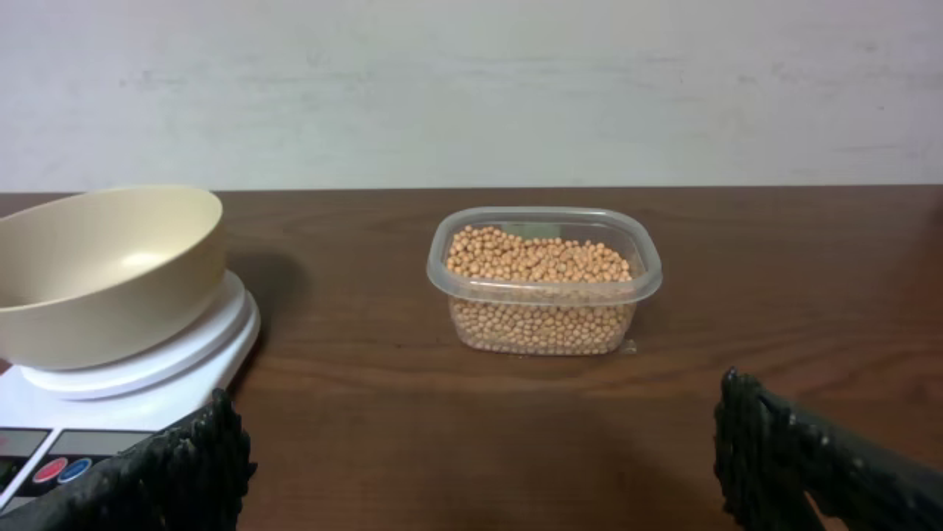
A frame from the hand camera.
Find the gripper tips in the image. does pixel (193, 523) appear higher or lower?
lower
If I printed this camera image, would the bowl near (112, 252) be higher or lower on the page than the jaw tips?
higher
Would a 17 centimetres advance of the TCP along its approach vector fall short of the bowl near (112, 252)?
yes
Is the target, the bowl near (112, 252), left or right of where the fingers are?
left
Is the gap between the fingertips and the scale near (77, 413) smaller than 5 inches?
no
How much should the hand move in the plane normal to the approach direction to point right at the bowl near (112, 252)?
left 28.7 centimetres, down 7.9 centimetres
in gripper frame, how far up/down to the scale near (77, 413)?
down 13.0 centimetres
